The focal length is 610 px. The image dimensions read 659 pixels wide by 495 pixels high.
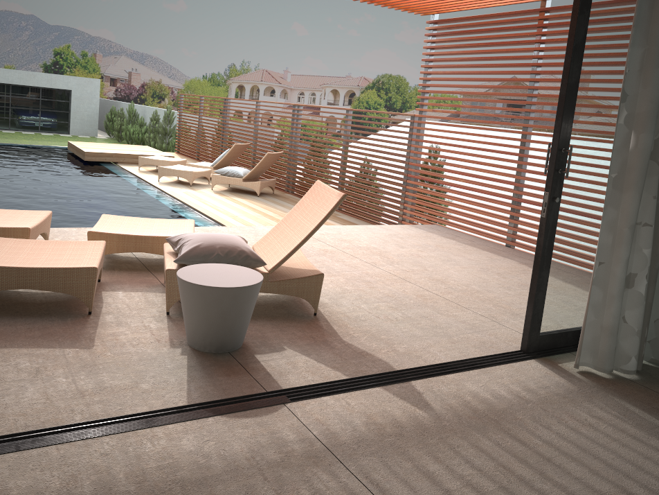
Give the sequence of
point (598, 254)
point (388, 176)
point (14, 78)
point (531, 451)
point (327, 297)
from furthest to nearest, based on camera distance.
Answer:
point (14, 78) > point (388, 176) > point (327, 297) > point (598, 254) > point (531, 451)

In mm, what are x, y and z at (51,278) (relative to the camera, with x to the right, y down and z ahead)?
(-1620, 177, 3588)

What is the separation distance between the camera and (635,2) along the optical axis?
360 cm

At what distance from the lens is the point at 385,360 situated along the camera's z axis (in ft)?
11.5

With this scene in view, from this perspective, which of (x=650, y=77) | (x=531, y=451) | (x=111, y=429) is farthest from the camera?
(x=650, y=77)

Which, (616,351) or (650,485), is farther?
(616,351)

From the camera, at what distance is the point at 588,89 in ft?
11.7

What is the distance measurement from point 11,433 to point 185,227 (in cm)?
282

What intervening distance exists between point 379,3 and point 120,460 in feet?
22.3

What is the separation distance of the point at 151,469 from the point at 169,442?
179 millimetres

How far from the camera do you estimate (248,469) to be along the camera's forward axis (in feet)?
7.60

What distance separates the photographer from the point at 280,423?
267 centimetres

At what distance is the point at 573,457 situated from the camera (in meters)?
2.64

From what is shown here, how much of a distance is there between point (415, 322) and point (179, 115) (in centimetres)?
1487

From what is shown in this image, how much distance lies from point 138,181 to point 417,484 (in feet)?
33.0

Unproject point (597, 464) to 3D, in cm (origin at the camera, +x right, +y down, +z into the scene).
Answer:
(111, 89, 261)

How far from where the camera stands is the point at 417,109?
8.49 m

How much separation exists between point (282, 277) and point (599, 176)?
2.11 meters

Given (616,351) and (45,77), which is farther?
(45,77)

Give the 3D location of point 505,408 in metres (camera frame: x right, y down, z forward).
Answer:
(0.85, 0.77, 3.03)

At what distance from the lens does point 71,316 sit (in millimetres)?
3650

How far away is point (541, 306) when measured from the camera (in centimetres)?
375

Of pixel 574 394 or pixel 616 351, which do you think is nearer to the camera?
pixel 574 394
